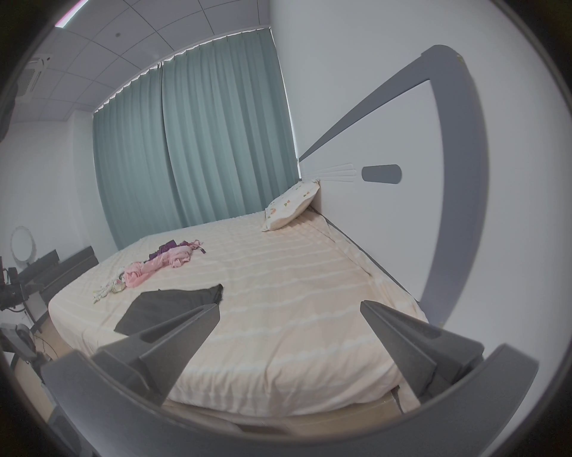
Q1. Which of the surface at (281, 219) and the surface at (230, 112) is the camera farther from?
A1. the surface at (230, 112)

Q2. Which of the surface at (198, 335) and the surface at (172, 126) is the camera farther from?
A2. the surface at (172, 126)

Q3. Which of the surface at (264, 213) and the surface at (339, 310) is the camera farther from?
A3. the surface at (264, 213)

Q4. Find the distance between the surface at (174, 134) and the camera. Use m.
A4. 1.50 meters

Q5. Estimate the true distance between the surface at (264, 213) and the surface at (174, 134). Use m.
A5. 1.60 meters

